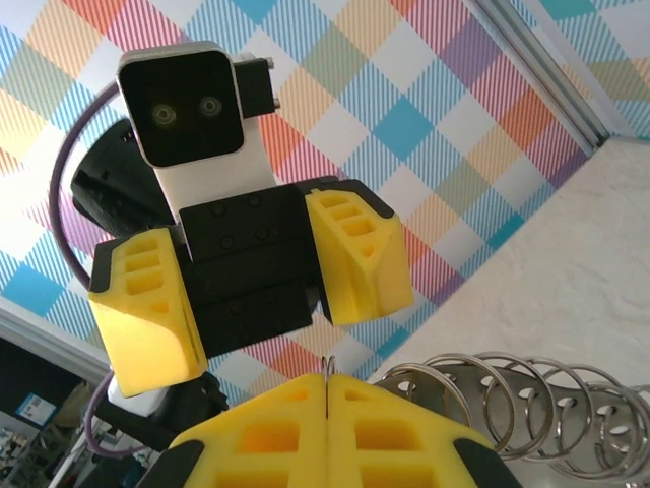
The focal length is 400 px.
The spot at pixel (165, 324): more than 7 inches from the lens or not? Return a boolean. false
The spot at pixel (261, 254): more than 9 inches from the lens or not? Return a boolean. false
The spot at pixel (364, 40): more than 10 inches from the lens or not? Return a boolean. true
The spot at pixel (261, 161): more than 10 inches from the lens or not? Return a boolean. false
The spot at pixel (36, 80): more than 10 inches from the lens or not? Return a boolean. true
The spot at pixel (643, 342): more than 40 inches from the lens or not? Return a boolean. false
